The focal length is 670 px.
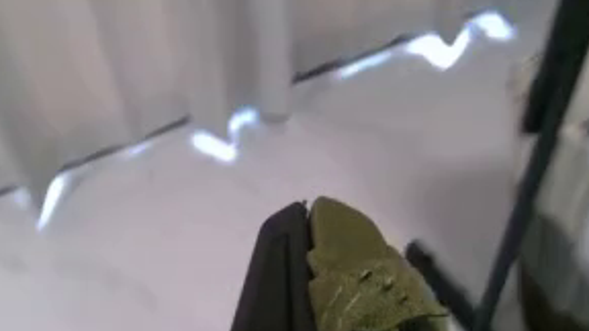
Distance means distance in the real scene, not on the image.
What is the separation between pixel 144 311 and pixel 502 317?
23.91 inches

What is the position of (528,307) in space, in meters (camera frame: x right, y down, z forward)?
(0.362, 0.221, 1.025)

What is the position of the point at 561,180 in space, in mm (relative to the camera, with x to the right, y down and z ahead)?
(314, 20, 801)

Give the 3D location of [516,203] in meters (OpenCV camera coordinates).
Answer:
(0.280, 0.050, 0.855)

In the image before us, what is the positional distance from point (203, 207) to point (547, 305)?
65.8 centimetres

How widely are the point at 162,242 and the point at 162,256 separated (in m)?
0.035

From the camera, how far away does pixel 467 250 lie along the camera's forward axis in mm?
1219

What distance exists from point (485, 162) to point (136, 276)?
734 mm

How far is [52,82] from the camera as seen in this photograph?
1.256 m

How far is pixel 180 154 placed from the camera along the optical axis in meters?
1.423

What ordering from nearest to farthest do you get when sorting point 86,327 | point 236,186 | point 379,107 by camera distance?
1. point 86,327
2. point 236,186
3. point 379,107

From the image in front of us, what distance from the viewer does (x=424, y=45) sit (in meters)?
1.658

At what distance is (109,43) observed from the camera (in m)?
1.265

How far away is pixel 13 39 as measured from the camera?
1.166m

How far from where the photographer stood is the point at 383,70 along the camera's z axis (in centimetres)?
160.7

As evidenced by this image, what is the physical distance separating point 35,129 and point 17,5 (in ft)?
0.800

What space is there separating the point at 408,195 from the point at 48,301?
0.711m

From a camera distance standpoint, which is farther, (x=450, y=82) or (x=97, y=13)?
(x=450, y=82)

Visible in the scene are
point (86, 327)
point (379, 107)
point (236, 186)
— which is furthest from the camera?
point (379, 107)

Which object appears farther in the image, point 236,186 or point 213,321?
point 236,186

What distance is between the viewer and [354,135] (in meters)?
1.449

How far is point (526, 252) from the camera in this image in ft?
3.201

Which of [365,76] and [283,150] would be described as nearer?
[283,150]
